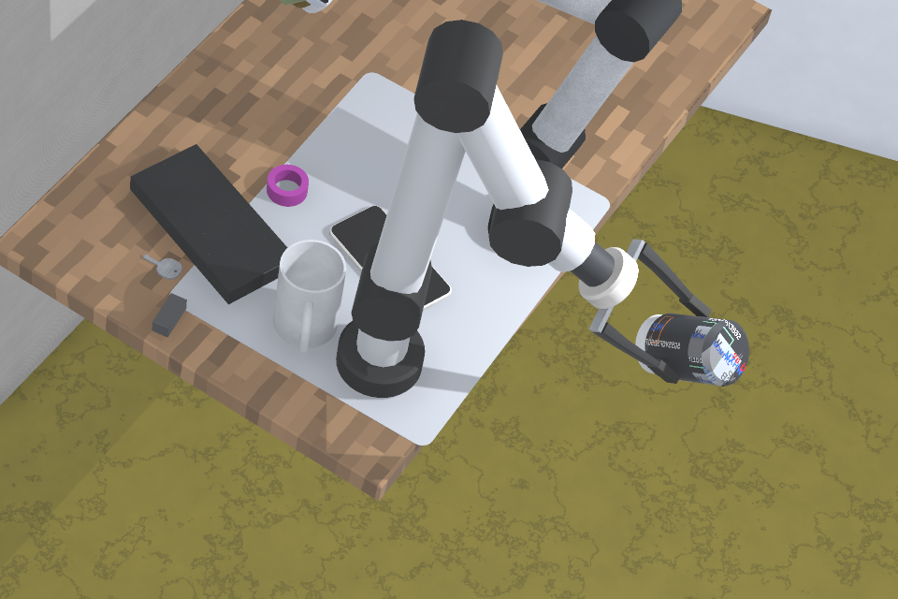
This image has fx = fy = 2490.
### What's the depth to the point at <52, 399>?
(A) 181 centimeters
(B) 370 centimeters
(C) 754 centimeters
B

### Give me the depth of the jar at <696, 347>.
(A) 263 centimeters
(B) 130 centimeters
A

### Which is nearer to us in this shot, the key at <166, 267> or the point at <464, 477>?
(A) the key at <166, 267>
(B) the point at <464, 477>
A

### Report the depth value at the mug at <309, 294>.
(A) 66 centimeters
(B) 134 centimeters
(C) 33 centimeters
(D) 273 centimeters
D

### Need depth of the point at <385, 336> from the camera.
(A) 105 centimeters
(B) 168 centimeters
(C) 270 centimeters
C

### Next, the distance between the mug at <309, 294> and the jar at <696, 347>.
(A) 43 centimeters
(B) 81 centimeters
A

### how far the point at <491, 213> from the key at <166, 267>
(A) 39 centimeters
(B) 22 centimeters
A

